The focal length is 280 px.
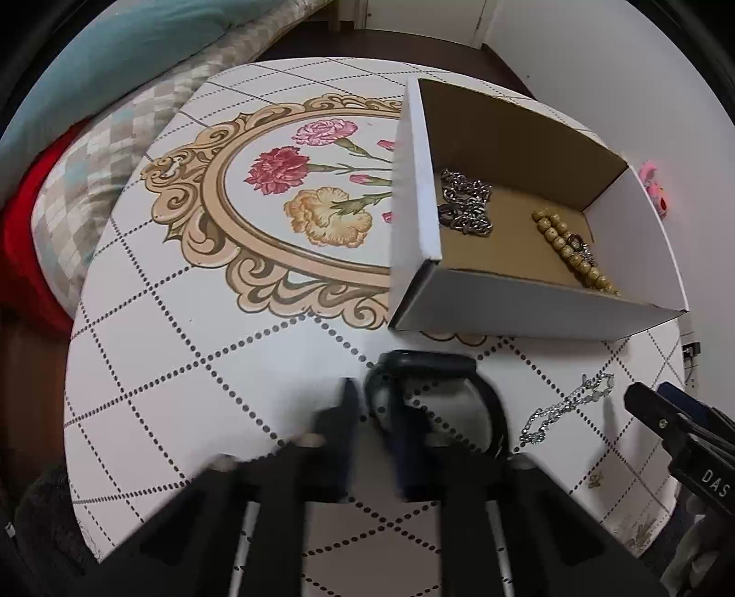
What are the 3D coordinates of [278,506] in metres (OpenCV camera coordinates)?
(-0.021, 0.046, 0.052)

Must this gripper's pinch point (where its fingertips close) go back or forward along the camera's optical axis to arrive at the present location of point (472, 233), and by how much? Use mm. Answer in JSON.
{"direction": "forward", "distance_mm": 32}

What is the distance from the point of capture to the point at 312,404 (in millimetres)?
127

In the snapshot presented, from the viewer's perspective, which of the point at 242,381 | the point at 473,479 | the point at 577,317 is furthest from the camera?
the point at 242,381

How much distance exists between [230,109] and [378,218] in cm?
19.6

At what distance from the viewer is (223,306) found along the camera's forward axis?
0.14m

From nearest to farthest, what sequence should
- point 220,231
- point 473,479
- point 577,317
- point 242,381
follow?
point 473,479 → point 577,317 → point 242,381 → point 220,231

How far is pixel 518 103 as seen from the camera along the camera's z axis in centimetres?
24.0

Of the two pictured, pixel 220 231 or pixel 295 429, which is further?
pixel 220 231

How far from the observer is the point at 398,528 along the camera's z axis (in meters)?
0.11

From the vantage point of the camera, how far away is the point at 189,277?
0.460 ft

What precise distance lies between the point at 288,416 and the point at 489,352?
10.8cm

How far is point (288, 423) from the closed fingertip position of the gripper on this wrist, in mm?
43

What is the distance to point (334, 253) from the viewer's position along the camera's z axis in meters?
0.15

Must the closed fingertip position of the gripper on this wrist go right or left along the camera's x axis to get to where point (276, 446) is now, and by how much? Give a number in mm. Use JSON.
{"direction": "left", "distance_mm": 44}

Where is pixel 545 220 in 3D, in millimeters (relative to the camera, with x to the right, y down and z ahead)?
(126, -66, 166)

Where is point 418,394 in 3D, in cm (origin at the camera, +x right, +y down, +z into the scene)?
(2.4, 4.0, 13.3)

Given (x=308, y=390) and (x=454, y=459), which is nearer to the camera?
(x=454, y=459)

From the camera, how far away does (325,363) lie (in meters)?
0.13

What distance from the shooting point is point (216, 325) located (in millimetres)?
134

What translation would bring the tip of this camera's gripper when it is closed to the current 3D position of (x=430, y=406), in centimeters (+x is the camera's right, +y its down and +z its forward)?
(3.0, 1.2, 0.1)

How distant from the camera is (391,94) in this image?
211 millimetres

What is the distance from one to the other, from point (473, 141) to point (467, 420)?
165 mm

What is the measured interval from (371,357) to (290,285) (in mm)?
56

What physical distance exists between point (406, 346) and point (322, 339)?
0.04 m

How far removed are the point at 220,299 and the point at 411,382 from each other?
0.11 meters
